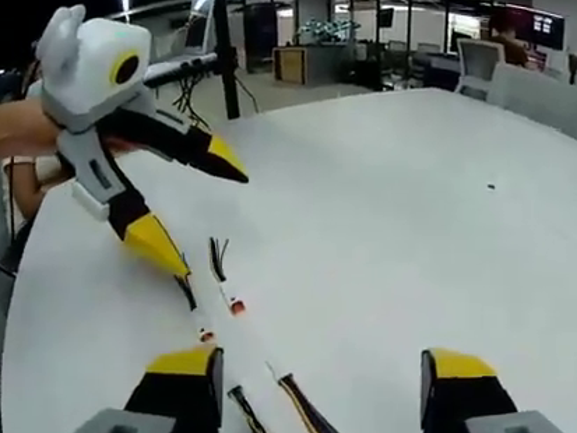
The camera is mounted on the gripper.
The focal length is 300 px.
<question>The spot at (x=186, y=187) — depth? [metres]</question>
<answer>Roughly 0.37 m</answer>
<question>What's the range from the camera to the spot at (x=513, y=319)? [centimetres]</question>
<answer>Roughly 16 cm</answer>
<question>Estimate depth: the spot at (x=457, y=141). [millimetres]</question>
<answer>Roughly 449 mm</answer>
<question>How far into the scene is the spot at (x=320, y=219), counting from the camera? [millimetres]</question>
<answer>Roughly 289 mm</answer>
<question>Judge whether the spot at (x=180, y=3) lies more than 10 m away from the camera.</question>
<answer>Nope</answer>
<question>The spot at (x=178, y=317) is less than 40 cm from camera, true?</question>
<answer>Yep</answer>
